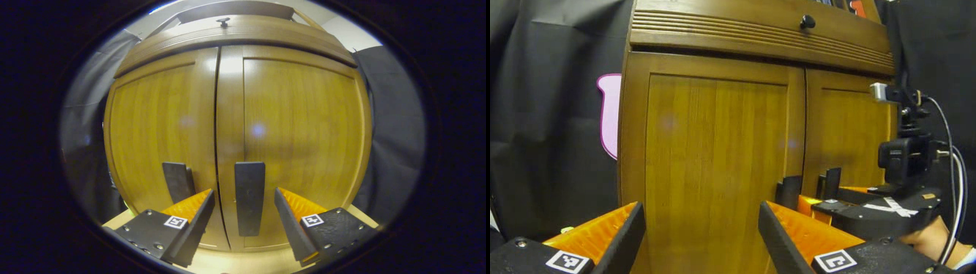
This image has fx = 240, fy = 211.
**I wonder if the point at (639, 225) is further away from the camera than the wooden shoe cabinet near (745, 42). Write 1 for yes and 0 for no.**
0

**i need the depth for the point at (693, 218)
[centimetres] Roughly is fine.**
Approximately 31 centimetres.

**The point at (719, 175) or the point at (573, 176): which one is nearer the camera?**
The point at (719, 175) is closer.

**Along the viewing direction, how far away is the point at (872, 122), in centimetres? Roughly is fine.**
Roughly 42 centimetres from the viewpoint.

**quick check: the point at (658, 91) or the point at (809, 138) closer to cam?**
The point at (658, 91) is the nearer one.

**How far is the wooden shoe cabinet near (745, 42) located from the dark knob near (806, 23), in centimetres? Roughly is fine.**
I'd say 12 centimetres.

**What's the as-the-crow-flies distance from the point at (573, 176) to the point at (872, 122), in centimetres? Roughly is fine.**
Roughly 77 centimetres.

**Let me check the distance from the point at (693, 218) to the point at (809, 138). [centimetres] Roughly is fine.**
roughly 22 centimetres

